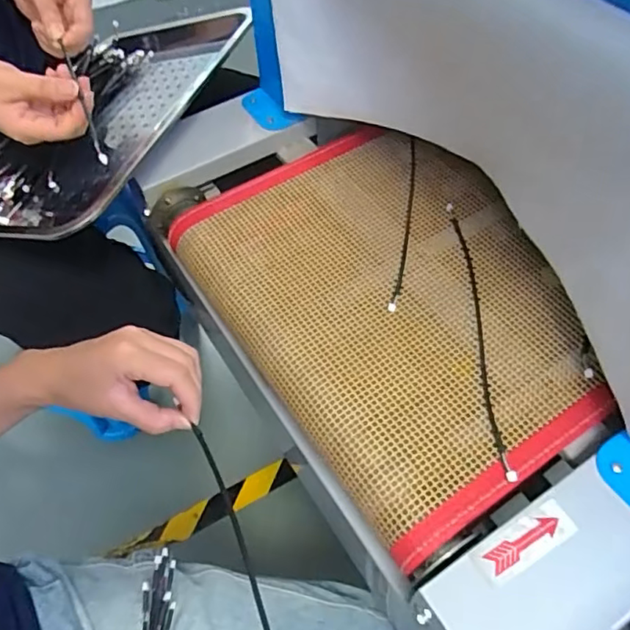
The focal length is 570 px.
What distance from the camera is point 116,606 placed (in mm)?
445

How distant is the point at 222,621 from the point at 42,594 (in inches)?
5.54

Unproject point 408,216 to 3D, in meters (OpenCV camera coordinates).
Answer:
(0.095, -0.100, 0.572)

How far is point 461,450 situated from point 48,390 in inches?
11.69

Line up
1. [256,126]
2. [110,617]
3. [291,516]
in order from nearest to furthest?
[110,617] → [256,126] → [291,516]

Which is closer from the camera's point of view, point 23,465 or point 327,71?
point 327,71

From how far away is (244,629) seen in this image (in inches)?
18.44

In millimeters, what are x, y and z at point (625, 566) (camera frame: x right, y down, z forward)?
(201, 163, 366)

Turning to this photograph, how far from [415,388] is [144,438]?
756 millimetres

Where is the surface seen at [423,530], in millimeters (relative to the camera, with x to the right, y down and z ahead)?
(75, 149, 391)

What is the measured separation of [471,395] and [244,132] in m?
0.388

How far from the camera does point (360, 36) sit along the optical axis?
51.1 centimetres

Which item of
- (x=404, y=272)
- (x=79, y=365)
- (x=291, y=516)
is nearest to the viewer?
(x=79, y=365)

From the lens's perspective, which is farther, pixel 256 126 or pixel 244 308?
pixel 256 126

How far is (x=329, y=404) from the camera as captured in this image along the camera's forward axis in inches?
18.65

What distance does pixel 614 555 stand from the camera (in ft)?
1.216

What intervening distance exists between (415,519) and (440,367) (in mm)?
127

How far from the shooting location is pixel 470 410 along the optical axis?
1.459 ft

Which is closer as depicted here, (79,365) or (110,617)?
(79,365)

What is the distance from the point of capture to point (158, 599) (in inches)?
17.68

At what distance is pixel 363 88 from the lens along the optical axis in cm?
55.0

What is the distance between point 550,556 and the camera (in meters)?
0.372

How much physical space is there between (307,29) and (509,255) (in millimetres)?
297
